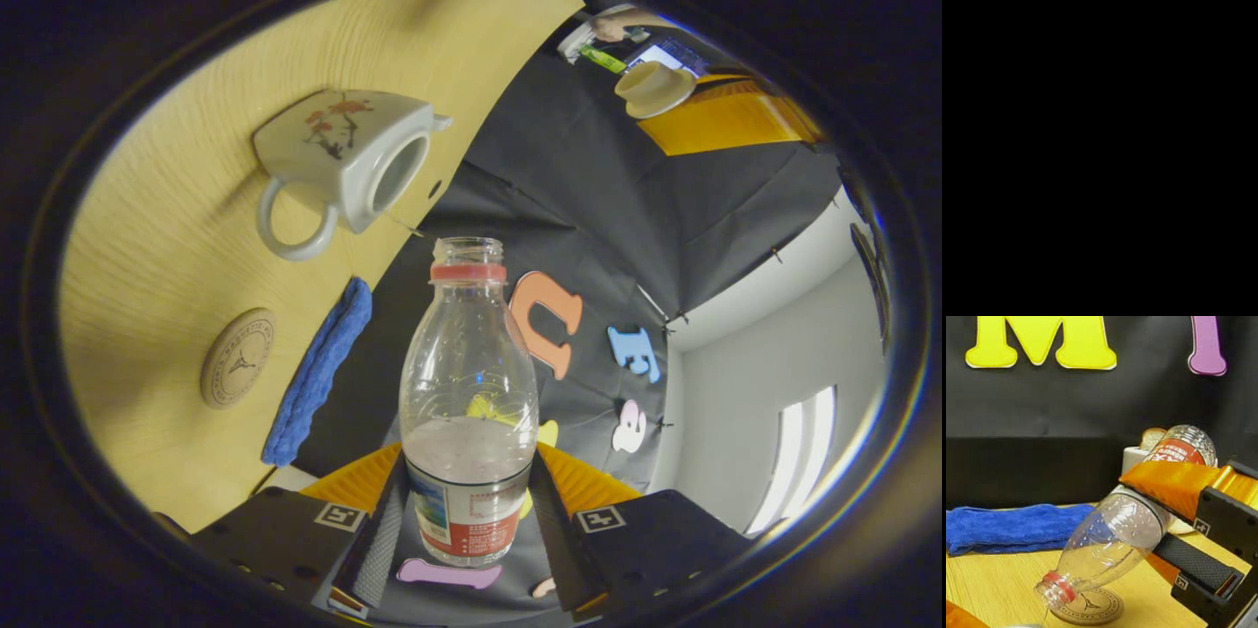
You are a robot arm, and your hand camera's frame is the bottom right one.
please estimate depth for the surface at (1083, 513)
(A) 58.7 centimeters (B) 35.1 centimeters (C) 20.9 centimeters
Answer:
A
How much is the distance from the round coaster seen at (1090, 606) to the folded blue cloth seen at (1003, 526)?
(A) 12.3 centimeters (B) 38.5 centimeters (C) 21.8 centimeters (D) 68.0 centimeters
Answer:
C
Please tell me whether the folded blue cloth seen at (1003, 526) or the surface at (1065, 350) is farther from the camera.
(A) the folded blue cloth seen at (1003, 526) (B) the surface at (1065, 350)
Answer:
B
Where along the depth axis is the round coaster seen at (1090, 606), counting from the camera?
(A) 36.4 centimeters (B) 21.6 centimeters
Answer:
A
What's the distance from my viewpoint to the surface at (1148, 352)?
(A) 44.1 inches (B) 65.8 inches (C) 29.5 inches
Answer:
C
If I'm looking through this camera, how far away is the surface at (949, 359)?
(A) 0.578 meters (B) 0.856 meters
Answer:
A
